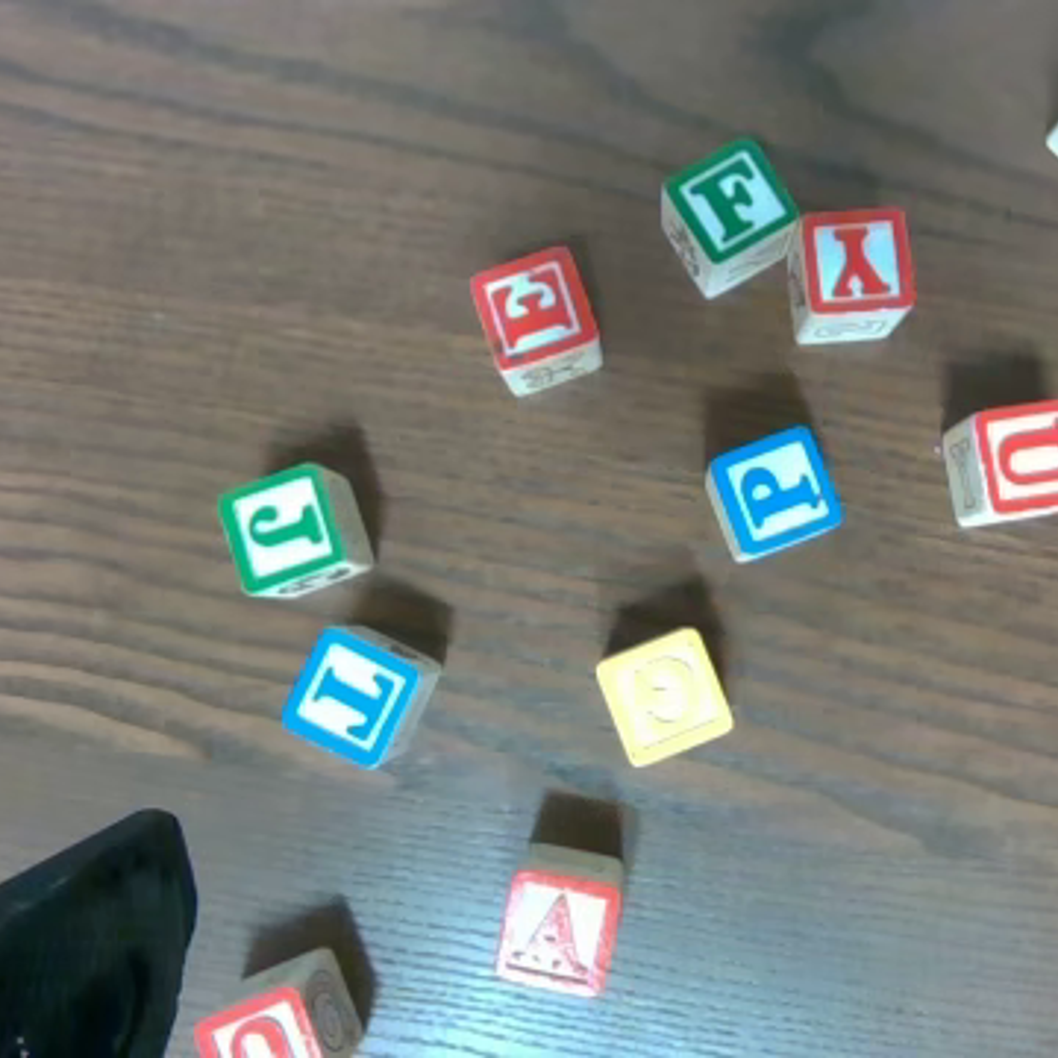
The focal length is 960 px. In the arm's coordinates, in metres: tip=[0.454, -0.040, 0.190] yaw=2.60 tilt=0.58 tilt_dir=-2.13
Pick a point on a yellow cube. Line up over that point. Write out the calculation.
Yellow cube: at (656, 677)
Spot straight below the gripper: (628, 727)
Gap right in the image ≈ 0.008 m
Gap up in the image ≈ 0.014 m
Image right, in the arm's axes = (cos(yaw), sin(yaw)) = (cos(2.60), sin(2.60)) = (-0.857, 0.516)
Image up, in the arm's axes = (-sin(yaw), cos(yaw)) = (-0.516, -0.857)
Move = gap right × image right + gap up × image up = 0.008 × (-0.857, 0.516) + 0.014 × (-0.516, -0.857) = (-0.014, -0.008) m
New position = tip + move = (0.454, -0.040) + (-0.014, -0.008) = (0.440, -0.048) m
Length of the move = √((-0.014)² + (-0.008)²) = 0.016 m
Lined up before the move (within 0.02 m)? 0.016 < 0.02, so yes
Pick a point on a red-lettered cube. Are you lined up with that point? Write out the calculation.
Red-lettered cube: at (527, 292)
Spot straight below the gripper: (628, 727)
Gap right in the image ≈ -0.030 m
Gap up in the image ≈ 0.122 m
Image right, in the arm's axes = (cos(yaw), sin(yaw)) = (cos(2.60), sin(2.60)) = (-0.857, 0.516)
Image up, in the arm's axes = (-sin(yaw), cos(yaw)) = (-0.516, -0.857)
Move = gap right × image right + gap up × image up = -0.030 × (-0.857, 0.516) + 0.122 × (-0.516, -0.857) = (-0.037, -0.120) m
New position = tip + move = (0.454, -0.040) + (-0.037, -0.120) = (0.417, -0.160) m
Length of the move = √((-0.037)² + (-0.120)²) = 0.126 m
Lined up (within 0.02 m)? 0.126 ≥ 0.02, so no
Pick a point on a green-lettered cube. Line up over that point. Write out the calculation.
Green-lettered cube: at (292, 512)
Spot straight below the gripper: (628, 727)
Gap right in the image ≈ -0.094 m
Gap up in the image ≈ 0.058 m
Image right, in the arm's axes = (cos(yaw), sin(yaw)) = (cos(2.60), sin(2.60)) = (-0.857, 0.516)
Image up, in the arm's axes = (-sin(yaw), cos(yaw)) = (-0.516, -0.857)
Move = gap right × image right + gap up × image up = -0.094 × (-0.857, 0.516) + 0.058 × (-0.516, -0.857) = (0.051, -0.098) m
New position = tip + move = (0.454, -0.040) + (0.051, -0.098) = (0.505, -0.138) m
Length of the move = √(0.051² + (-0.098)²) = 0.110 m
Lined up before the move (within 0.02 m)? 0.110 ≥ 0.02, so no
